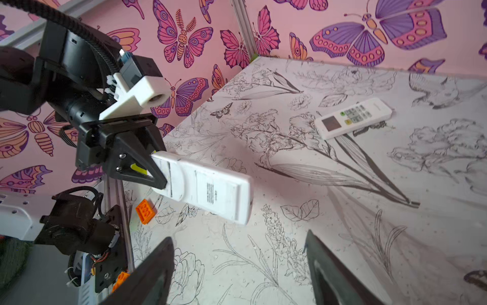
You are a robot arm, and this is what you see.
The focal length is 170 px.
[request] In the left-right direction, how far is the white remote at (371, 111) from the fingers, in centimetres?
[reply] 26.8cm right to line up with the white remote at (371, 111).
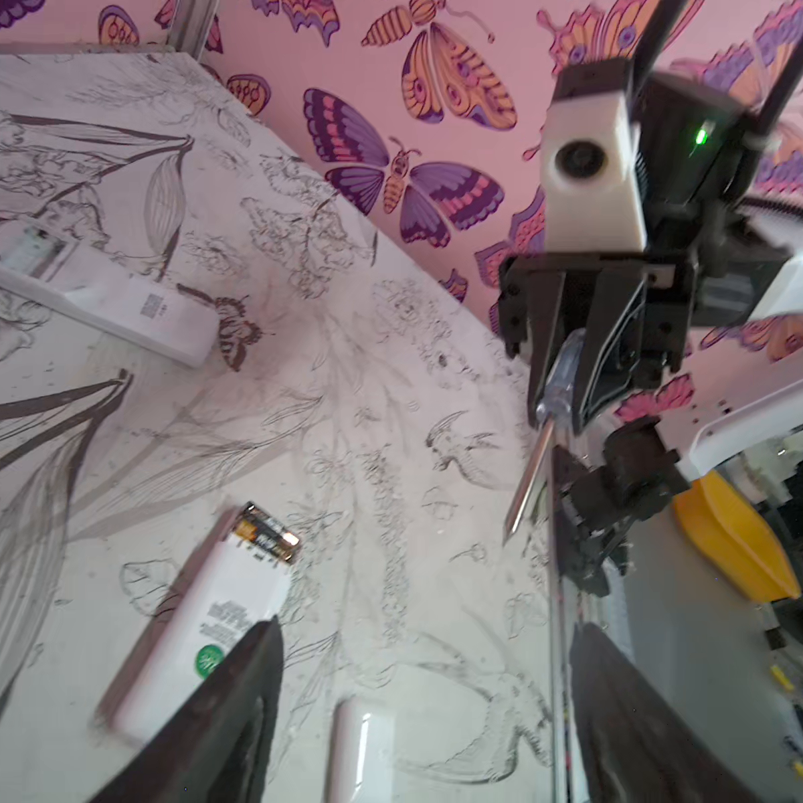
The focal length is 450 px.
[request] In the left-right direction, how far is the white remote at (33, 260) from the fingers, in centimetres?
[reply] 26.0cm left to line up with the white remote at (33, 260).
